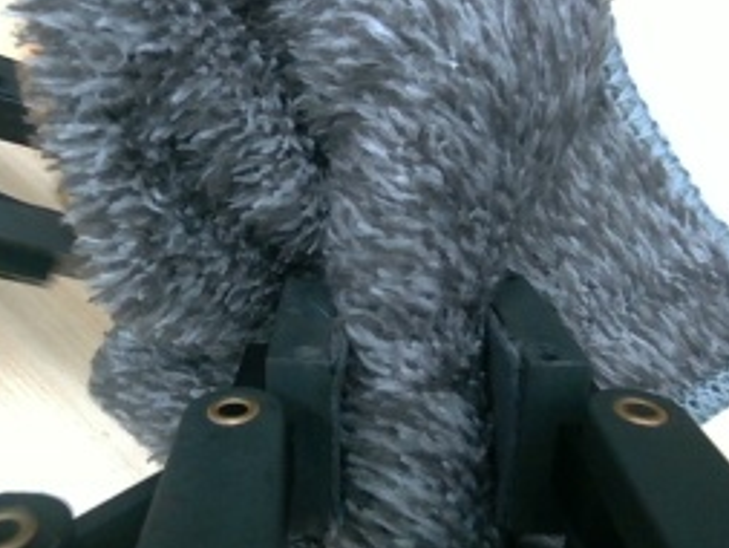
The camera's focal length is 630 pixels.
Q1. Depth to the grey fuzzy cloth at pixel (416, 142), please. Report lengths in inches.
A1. It's about 3.2 in away.

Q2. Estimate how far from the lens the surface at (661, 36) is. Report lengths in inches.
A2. Maybe 9.7 in.

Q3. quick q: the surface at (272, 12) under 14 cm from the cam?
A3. yes

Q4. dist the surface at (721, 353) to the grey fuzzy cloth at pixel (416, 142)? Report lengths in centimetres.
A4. It's about 6.6 cm.

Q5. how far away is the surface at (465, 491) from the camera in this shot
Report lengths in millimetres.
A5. The camera is 80 mm from the surface at (465, 491).

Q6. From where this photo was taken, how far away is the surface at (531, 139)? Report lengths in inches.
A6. Its depth is about 3.3 in.

